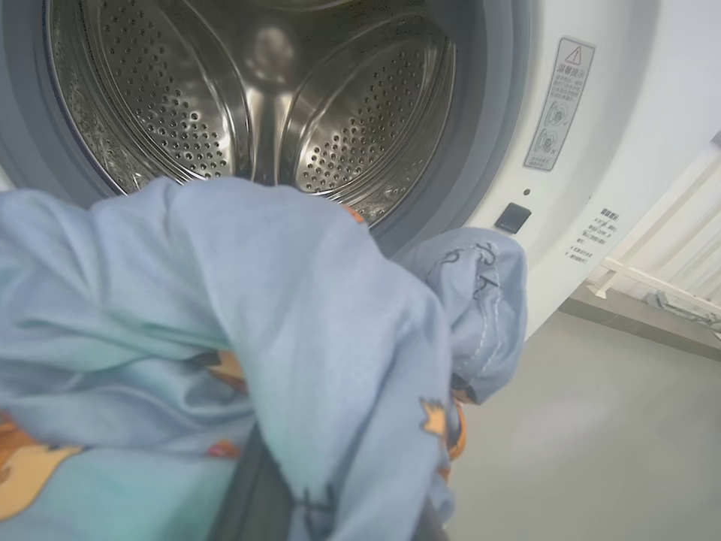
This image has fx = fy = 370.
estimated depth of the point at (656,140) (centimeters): 26.7
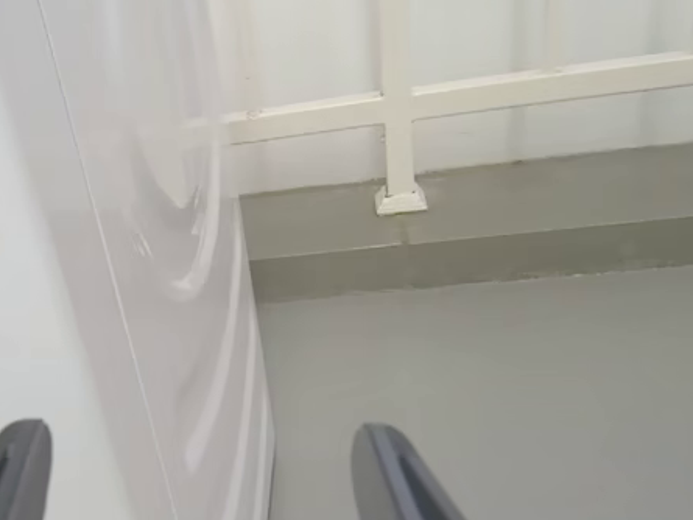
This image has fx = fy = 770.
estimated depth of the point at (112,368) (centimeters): 31.7
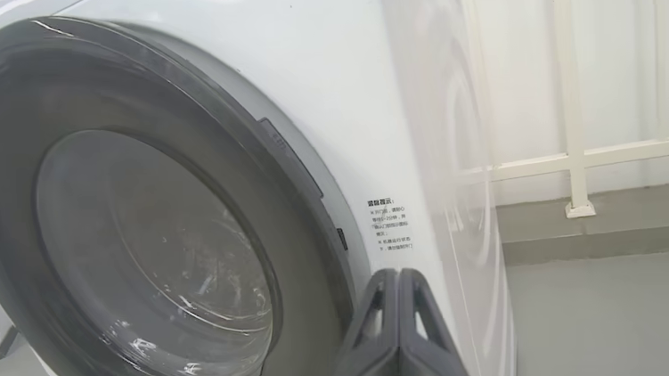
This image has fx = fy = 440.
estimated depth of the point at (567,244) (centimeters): 108.9
